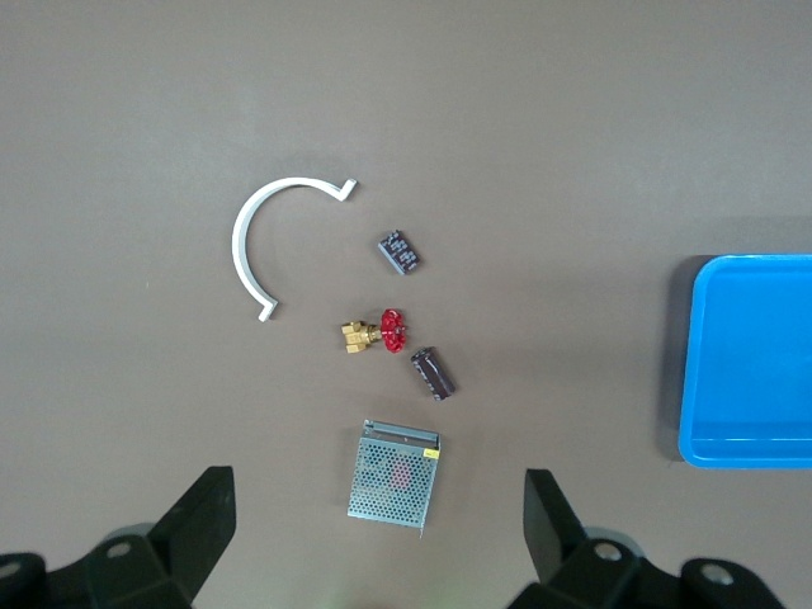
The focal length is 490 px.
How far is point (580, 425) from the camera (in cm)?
63.0
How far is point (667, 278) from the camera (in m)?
0.593
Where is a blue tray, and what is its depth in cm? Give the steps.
Location: (749, 367)
Edges: (745, 255), (745, 467)
Apparent size = 467 - 255 = 212 px
Physical size ~ 26.2 cm
Depth = focal length * physical size / apparent size = 490 * 26.2 / 212 = 60.6 cm
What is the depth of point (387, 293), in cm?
60.4
